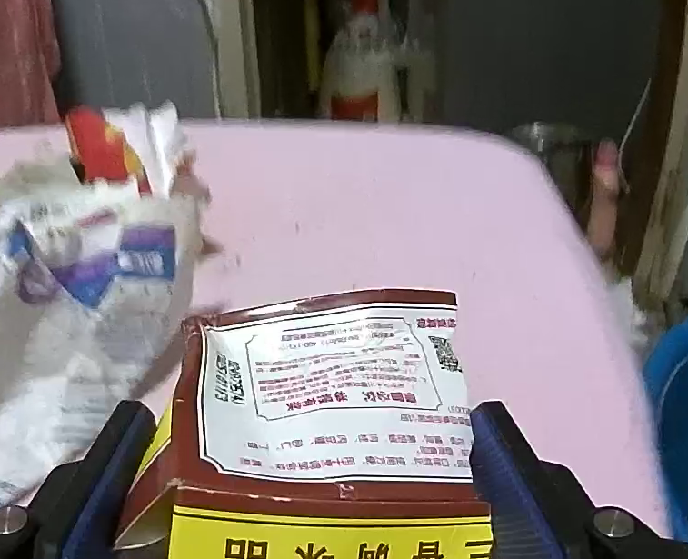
| depth of the brown-and-yellow seasoning packet located at (325, 455) | 3.8 inches |
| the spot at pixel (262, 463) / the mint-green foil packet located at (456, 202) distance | no mint-green foil packet in view |
| distance from the spot at pixel (48, 504) to the spot at pixel (216, 367) | 1.8 inches |
